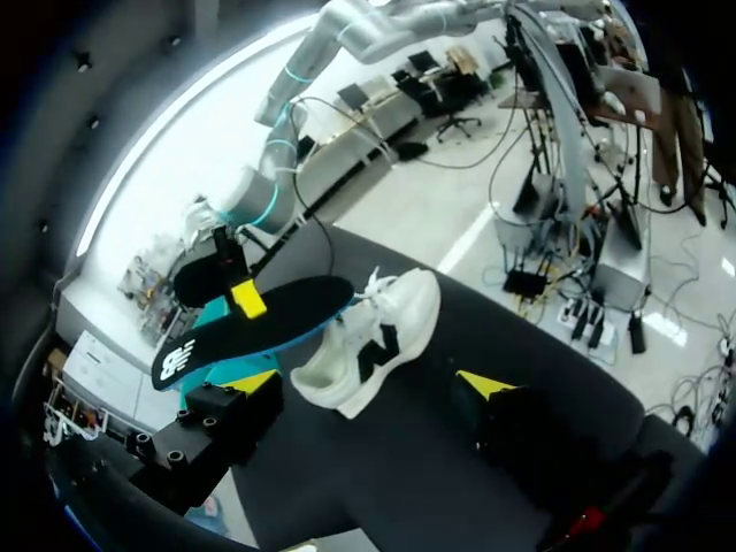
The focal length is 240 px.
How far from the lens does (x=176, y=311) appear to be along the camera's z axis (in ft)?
7.85

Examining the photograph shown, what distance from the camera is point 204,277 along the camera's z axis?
265 mm

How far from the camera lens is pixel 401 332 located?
1.177ft

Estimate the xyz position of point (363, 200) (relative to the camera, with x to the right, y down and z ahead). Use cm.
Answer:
(-5.5, -93.7, 268.7)

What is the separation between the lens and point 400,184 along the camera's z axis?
245.4cm

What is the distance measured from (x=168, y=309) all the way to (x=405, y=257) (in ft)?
11.01

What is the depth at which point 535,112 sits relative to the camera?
2.688 feet

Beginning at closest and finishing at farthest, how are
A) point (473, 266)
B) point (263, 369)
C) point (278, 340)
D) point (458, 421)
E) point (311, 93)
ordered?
point (278, 340) < point (458, 421) < point (263, 369) < point (473, 266) < point (311, 93)

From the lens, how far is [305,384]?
32.7cm

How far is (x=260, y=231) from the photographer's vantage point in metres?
2.94

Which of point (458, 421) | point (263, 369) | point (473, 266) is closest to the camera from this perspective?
point (458, 421)

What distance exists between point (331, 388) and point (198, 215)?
367 mm

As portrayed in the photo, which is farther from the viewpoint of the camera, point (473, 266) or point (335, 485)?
point (473, 266)

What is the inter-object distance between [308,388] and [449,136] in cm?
322.0

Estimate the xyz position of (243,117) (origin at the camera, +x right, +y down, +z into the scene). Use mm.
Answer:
(-1557, -2040, 2206)

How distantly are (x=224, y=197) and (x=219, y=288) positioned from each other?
187mm

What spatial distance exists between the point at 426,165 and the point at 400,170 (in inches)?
13.88

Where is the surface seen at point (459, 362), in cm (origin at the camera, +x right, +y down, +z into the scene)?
(13.3, 11.8, 32.5)

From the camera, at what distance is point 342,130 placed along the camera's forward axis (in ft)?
8.53

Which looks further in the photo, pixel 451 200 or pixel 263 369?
pixel 451 200

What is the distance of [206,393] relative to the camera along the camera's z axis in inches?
2.47

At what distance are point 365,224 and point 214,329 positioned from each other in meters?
2.22
